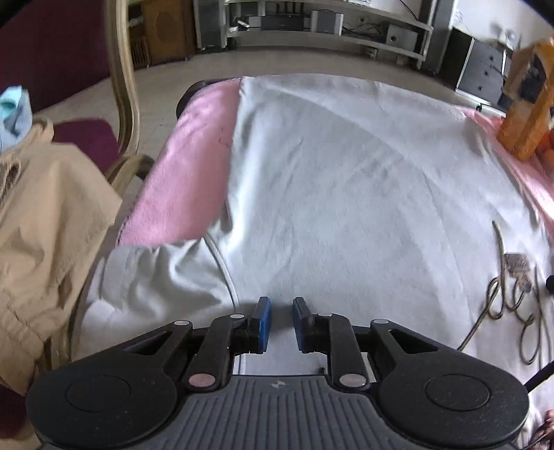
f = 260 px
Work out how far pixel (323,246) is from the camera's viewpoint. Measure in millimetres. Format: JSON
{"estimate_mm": 188}
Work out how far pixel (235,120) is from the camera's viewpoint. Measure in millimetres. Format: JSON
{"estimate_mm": 278}
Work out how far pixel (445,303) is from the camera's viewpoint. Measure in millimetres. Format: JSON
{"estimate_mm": 162}
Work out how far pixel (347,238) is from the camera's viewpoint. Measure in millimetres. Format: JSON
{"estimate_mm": 192}
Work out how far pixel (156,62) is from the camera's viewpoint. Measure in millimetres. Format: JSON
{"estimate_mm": 1487}
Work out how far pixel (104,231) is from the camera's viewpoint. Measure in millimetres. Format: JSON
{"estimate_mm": 157}
